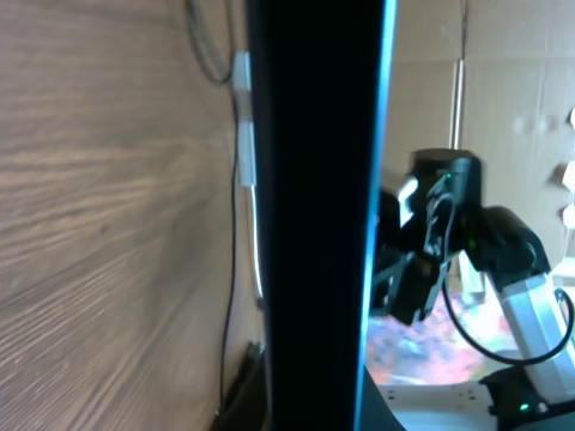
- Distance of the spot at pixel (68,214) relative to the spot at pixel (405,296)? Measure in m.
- Around 0.270 meters.
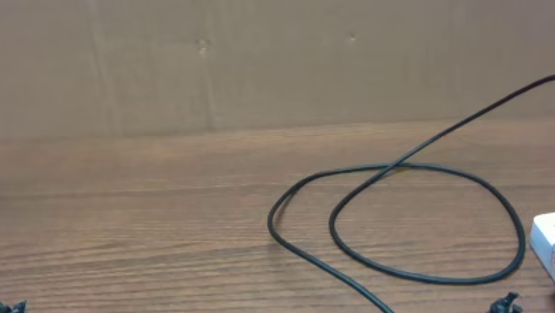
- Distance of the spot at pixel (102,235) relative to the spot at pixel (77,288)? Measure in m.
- Around 0.073 meters.
